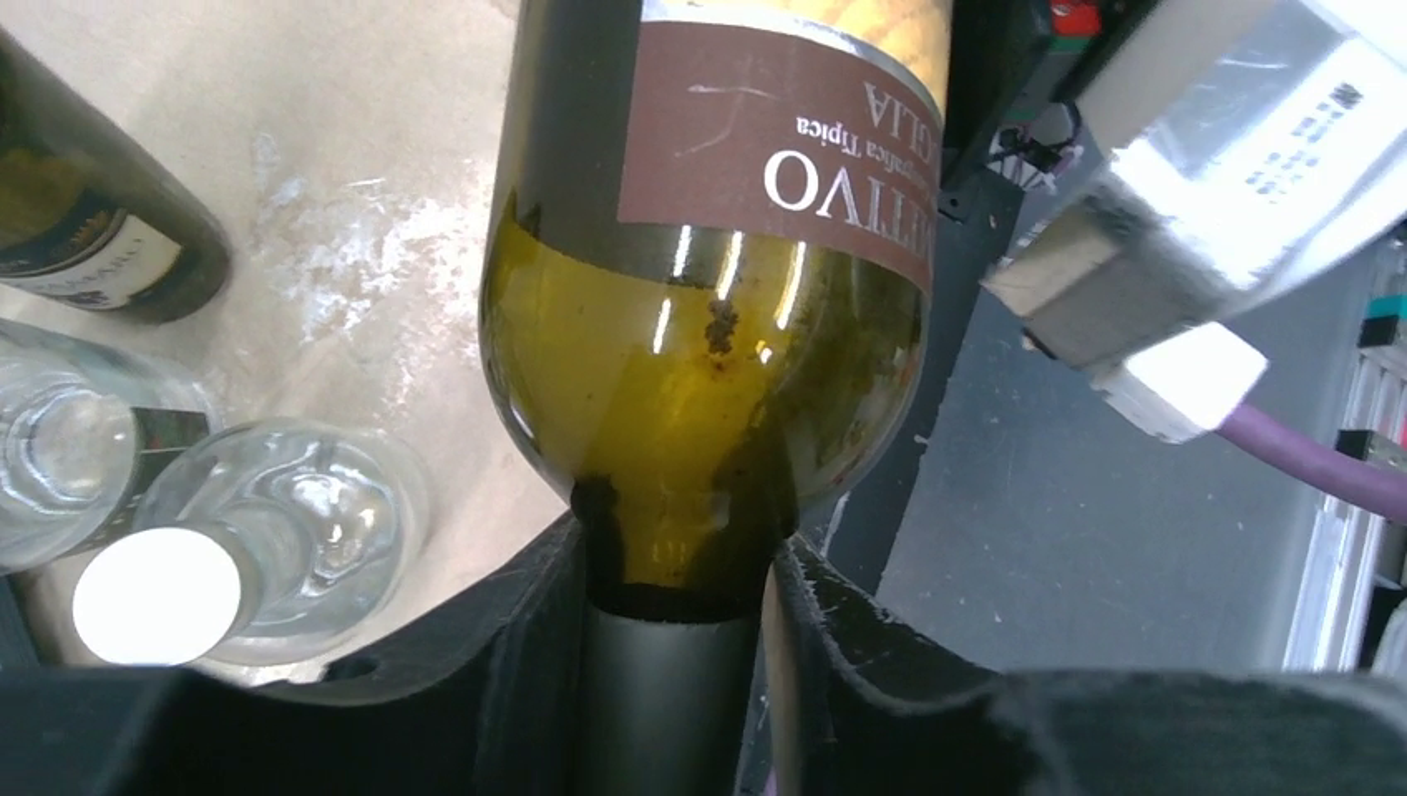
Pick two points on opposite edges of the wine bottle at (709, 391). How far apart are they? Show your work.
Actual size ~ 7.5 cm
Opposite edges: (487, 375), (904, 406)
Apparent size = sqrt((904 - 487)**2 + (406 - 375)**2) = 418 px
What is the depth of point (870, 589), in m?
0.479
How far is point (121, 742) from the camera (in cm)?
3.2
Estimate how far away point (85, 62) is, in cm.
36.2
